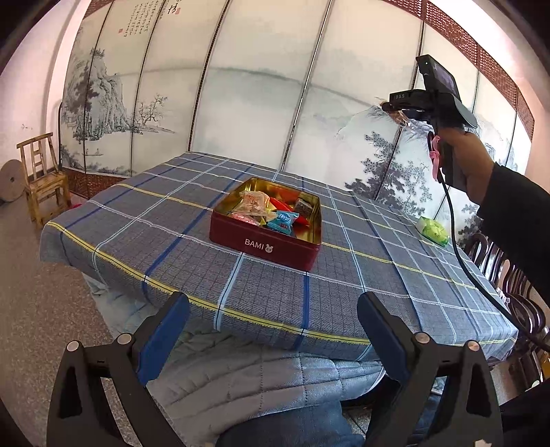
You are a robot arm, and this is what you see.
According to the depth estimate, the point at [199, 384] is 26.1 cm from the camera.
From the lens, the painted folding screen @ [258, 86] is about 80.4 cm away.
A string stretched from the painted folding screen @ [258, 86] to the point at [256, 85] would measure 1.1 cm.
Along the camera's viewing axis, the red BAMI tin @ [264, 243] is 31.7 cm out.
